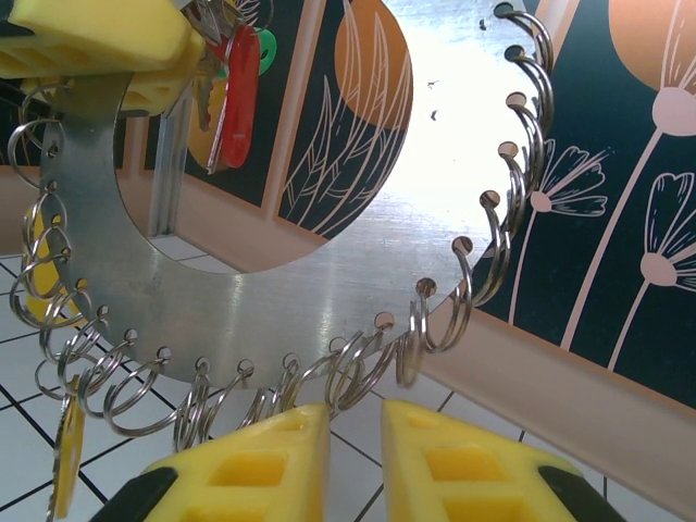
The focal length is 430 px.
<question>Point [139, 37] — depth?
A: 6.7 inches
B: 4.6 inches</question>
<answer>B</answer>
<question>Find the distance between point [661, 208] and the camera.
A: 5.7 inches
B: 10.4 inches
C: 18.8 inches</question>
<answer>C</answer>
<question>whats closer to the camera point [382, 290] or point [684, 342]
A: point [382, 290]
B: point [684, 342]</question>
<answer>A</answer>
